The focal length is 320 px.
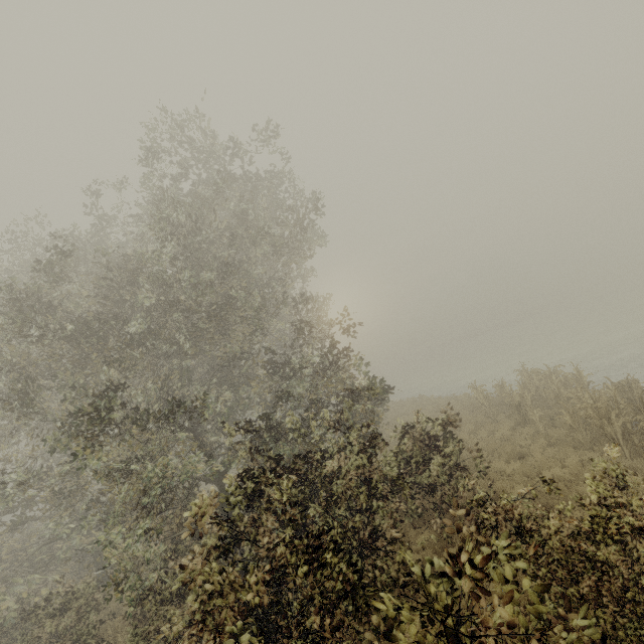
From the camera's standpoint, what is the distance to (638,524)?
12.8 feet

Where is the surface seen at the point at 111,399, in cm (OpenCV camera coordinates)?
(-418, 154, 638)

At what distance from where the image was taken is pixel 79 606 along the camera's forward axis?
10086 millimetres

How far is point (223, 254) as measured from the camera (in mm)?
9805

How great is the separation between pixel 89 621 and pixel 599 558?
13449 mm

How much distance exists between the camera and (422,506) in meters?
9.34

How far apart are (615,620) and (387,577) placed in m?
3.41

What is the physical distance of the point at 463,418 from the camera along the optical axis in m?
17.7

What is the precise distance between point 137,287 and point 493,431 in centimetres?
1560

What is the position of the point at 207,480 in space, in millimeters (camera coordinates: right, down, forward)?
(-3805, 5279, 10727)

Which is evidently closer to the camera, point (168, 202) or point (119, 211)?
point (168, 202)

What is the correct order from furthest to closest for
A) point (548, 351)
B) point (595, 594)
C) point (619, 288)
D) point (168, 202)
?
point (619, 288), point (548, 351), point (168, 202), point (595, 594)

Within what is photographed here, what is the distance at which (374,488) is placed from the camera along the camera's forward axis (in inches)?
261

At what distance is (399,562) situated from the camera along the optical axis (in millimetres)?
5840

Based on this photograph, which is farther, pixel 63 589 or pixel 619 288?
pixel 619 288

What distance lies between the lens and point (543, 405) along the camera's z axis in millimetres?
15320

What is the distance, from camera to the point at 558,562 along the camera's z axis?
14.0ft

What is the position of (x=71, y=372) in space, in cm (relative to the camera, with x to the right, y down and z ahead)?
(-740, 150, 953)

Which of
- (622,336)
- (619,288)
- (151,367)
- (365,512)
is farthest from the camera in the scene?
(619,288)

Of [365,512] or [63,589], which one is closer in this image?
[365,512]
